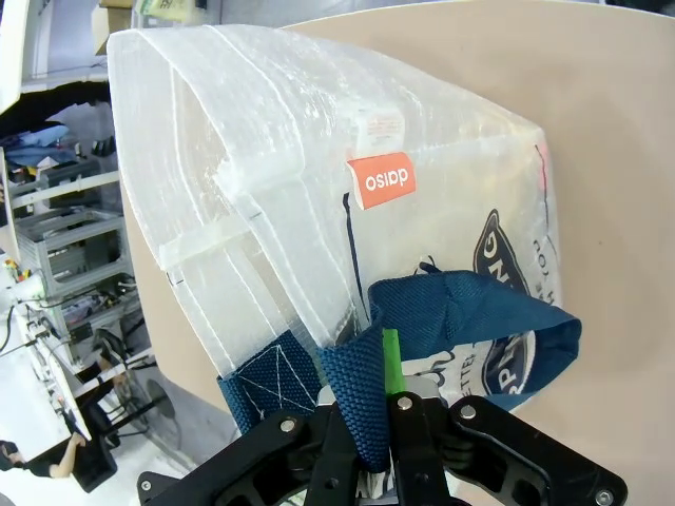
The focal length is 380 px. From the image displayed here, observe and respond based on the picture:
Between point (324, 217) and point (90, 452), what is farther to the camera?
point (90, 452)

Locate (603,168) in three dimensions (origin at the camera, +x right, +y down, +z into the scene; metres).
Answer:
(0.224, -0.079, 0.261)

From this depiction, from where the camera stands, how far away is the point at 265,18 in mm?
1370

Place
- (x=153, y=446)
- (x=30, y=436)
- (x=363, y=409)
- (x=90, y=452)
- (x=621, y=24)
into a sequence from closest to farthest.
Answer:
1. (x=363, y=409)
2. (x=621, y=24)
3. (x=30, y=436)
4. (x=90, y=452)
5. (x=153, y=446)

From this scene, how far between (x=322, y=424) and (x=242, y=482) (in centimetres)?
2.8

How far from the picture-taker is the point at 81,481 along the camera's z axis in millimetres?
2068

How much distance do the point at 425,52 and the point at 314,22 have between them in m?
0.130

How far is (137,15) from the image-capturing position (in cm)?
158.2

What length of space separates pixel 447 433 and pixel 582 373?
1.032 ft

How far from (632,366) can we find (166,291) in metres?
0.688

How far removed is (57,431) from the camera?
205.0cm

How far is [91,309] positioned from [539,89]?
9.061ft

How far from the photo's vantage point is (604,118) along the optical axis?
24.8 centimetres

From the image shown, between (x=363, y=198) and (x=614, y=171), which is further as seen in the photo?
(x=614, y=171)

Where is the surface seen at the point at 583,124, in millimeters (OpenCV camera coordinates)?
(205, -114, 260)

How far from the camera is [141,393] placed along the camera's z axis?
3085 millimetres

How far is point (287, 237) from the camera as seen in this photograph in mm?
96

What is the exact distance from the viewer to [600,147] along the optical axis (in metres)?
0.257

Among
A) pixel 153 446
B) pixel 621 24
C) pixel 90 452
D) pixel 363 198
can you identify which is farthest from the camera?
pixel 153 446

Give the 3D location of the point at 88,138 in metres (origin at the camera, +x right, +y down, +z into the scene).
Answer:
(-1.993, -0.977, 2.478)

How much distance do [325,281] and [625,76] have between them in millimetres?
314

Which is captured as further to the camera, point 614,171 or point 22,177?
point 22,177

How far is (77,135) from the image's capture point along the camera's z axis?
2.587 meters
